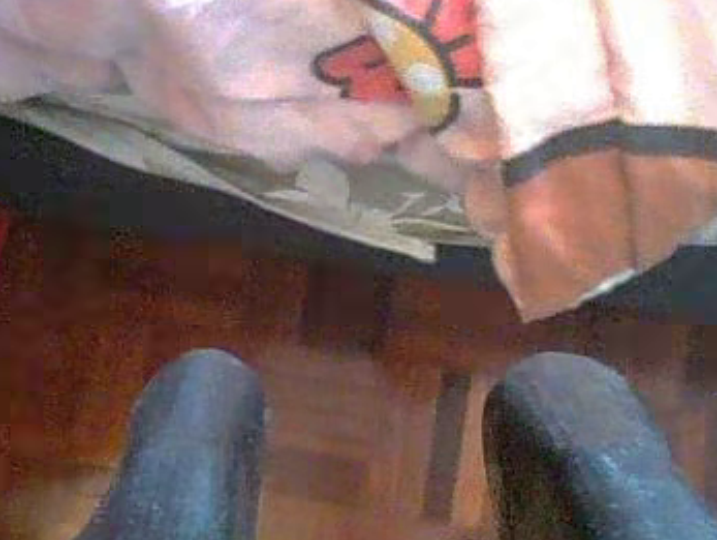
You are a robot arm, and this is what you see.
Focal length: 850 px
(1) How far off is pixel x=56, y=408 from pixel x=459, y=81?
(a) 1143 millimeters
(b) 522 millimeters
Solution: b
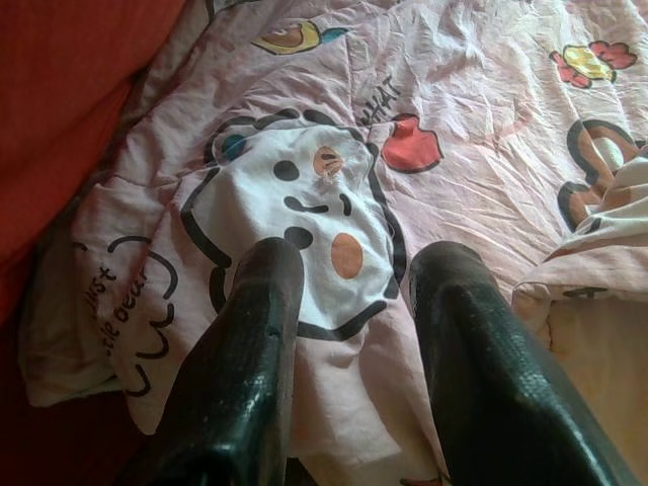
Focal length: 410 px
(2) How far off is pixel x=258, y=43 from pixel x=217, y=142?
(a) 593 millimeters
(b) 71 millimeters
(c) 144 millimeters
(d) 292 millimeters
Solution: c
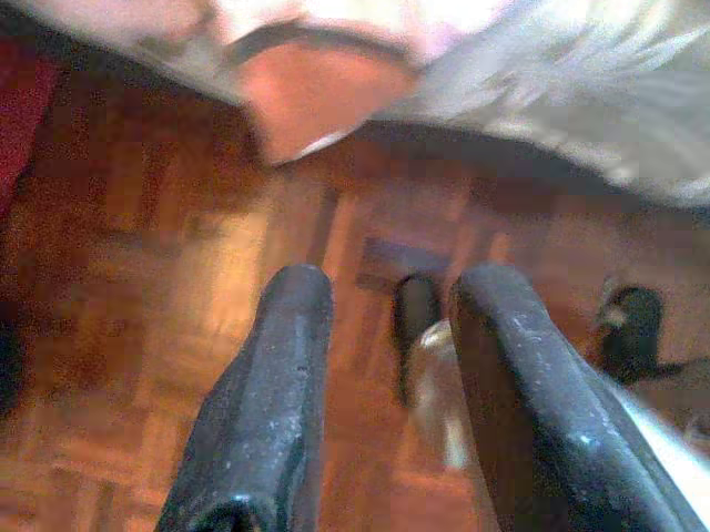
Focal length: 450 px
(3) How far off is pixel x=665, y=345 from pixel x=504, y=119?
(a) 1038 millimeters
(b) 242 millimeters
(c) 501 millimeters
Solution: c
